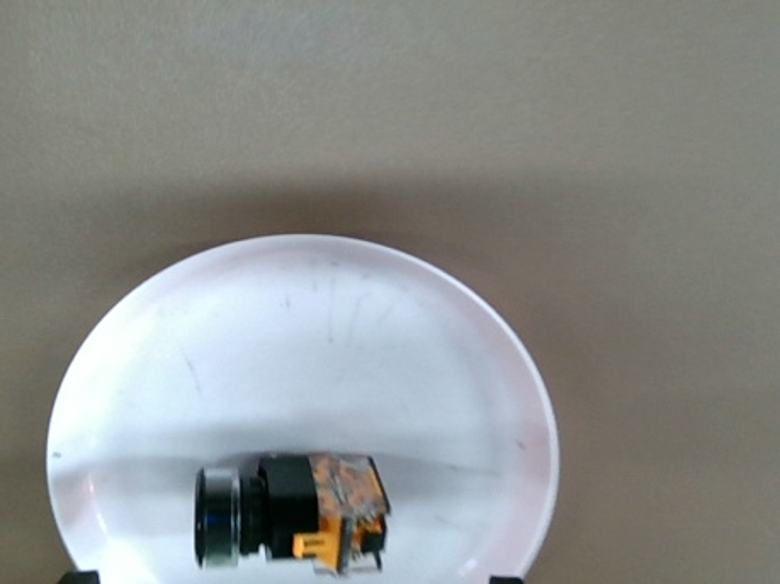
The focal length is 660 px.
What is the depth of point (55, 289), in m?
0.232
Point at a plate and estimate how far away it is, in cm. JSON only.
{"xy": [293, 342], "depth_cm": 24.0}
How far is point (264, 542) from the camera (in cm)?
23.1
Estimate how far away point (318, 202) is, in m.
0.226
